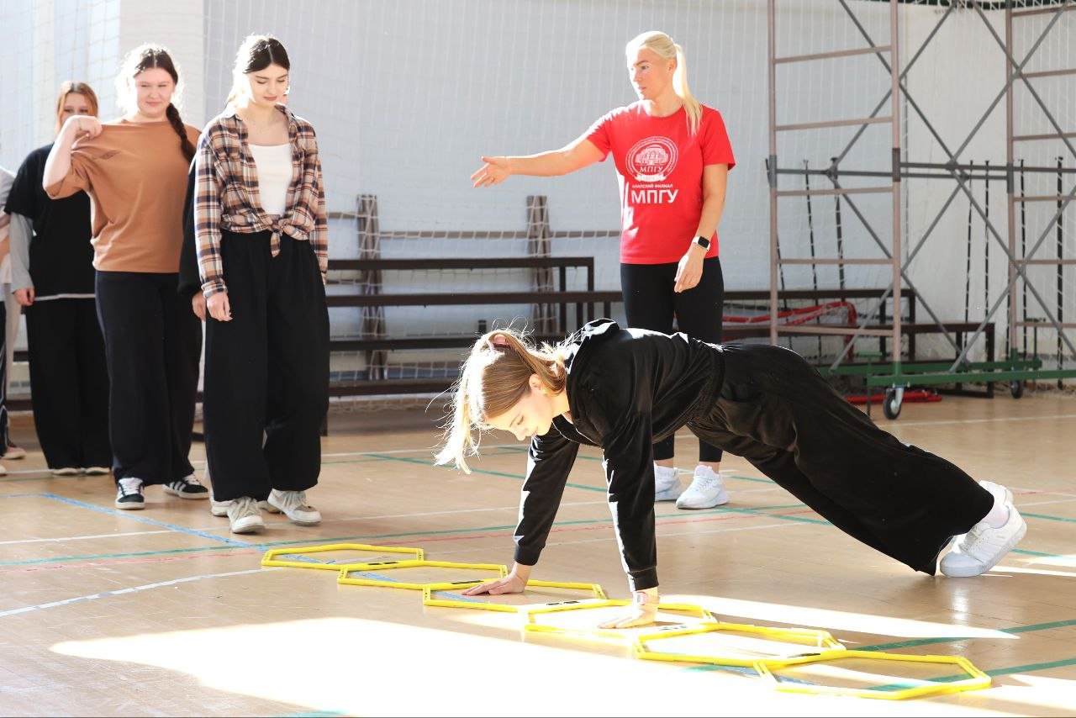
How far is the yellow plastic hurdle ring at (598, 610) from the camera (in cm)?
523.0
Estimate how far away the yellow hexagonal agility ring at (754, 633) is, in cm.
475.5
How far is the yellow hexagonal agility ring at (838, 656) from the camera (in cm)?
428.4
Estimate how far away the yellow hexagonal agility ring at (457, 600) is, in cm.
546.6
